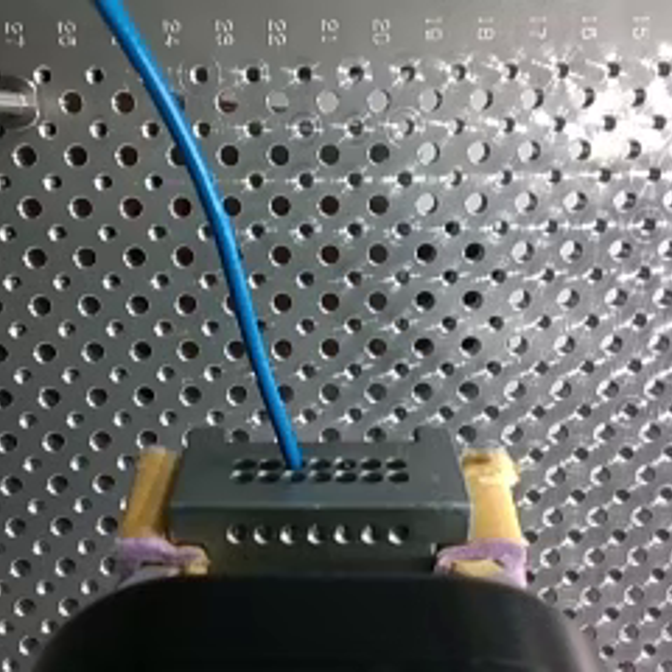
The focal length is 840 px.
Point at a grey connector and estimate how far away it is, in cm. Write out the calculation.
Pixel: (317, 494)
Edge pixels: (166, 501), (469, 501)
Apparent size = 469 − 166 = 303 px
Real size ≈ 4.1 cm
Distance from the camera = focal length × real size ÷ apparent size = 840 × 4.1 ÷ 303 = 11.4 cm
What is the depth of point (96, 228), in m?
0.342
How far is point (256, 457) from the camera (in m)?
0.123
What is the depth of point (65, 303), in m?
0.350
